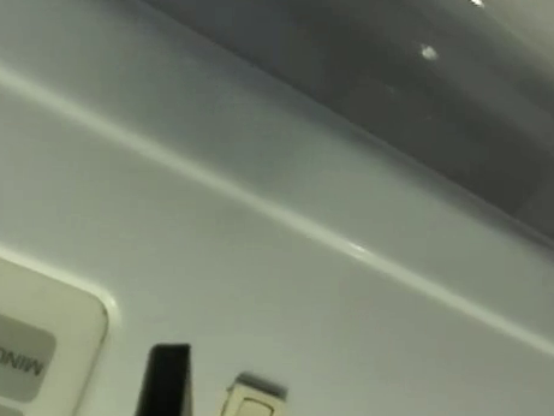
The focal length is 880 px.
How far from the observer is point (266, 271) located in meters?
0.216

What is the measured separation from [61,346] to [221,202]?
5.0cm

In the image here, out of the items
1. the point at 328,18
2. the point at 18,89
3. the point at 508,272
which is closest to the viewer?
the point at 18,89

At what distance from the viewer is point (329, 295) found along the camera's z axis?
22.6 cm

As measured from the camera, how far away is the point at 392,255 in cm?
23.7

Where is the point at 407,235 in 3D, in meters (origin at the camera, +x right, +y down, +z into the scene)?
(0.035, 0.008, 0.240)

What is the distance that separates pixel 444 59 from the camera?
34.5cm

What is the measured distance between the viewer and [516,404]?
26.1 cm

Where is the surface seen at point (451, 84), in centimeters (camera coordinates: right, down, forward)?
(6.7, -4.7, 35.1)

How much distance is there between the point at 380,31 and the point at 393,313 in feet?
0.439

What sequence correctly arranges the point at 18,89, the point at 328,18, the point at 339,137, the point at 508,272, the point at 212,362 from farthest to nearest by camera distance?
the point at 328,18, the point at 508,272, the point at 339,137, the point at 212,362, the point at 18,89

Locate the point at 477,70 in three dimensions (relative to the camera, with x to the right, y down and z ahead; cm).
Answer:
(7.7, -5.3, 35.0)

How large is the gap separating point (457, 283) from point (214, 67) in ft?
0.305

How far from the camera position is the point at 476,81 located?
13.88 inches

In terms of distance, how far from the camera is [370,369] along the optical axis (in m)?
0.233

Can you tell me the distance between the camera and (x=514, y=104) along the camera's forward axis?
361mm

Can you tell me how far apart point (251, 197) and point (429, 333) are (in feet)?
0.223

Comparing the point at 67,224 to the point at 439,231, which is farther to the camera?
the point at 439,231

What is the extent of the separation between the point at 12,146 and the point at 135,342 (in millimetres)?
52

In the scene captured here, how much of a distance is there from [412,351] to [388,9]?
14.2cm

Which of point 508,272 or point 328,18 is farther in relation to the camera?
point 328,18

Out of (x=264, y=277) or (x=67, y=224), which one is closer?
(x=67, y=224)

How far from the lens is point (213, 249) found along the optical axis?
0.685ft
